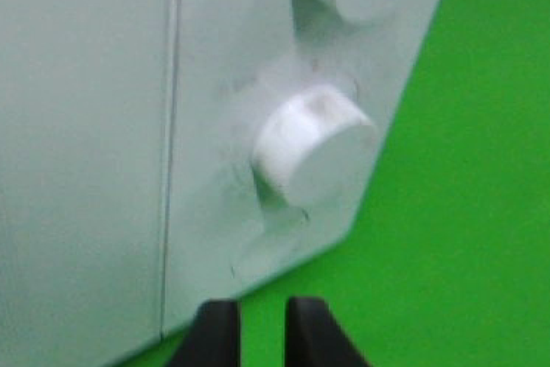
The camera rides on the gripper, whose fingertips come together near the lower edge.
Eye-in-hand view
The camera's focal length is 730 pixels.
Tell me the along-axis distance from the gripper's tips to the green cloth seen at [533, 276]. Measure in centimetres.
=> About 20.1 centimetres
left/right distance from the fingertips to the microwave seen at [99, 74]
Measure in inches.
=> 1.6 inches to the left
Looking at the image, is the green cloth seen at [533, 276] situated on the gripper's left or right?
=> Right
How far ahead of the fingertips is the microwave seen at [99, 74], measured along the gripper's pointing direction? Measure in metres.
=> About 0.082 metres
